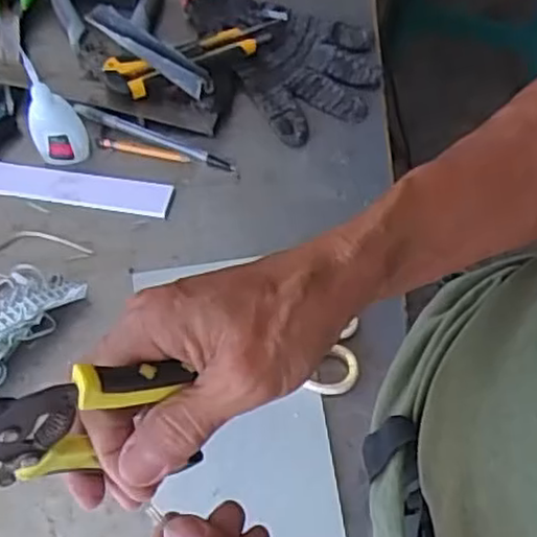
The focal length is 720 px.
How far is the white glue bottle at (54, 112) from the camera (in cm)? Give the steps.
Opposite edges: (21, 53), (90, 157)
Actual span across the view: about 10.3 cm
Span in the image = sqrt((90 - 21)^2 + (157 - 53)^2) = 125 px
Depth = focal length * actual span / span in the image = 720 * 10.3 / 125 = 59.3 cm
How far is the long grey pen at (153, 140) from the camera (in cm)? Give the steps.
Opposite edges: (72, 106), (234, 167)
Actual span across the view: about 15.5 cm
Span in the image = sqrt((234 - 72)^2 + (167 - 106)^2) = 173 px
Depth = focal length * actual span / span in the image = 720 * 15.5 / 173 = 64.5 cm
